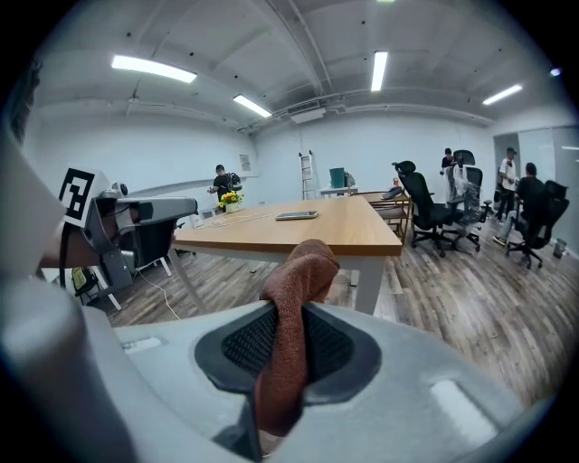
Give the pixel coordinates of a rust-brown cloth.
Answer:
[297,294]

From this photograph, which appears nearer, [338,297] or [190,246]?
[190,246]

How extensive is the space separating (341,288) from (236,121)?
4570 millimetres

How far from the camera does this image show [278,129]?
3.88 metres

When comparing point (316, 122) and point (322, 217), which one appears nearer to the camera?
point (322, 217)

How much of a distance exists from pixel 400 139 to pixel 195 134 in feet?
17.02

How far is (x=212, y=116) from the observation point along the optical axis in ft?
8.13

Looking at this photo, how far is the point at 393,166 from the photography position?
115.25 inches

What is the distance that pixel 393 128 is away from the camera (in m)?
2.56

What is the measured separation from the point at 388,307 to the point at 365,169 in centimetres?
366.5

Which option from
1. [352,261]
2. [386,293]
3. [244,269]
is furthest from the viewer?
[244,269]

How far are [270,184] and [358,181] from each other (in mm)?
2927

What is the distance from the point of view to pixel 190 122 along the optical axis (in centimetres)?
225.8

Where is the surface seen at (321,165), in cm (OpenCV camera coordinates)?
(92.3, -200.8, 378.3)

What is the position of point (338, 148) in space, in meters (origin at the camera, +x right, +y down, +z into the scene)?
(1.367, -2.400, 3.402)

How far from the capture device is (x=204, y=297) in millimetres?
1199

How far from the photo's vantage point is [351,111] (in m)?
2.68

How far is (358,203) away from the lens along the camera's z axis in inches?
24.51
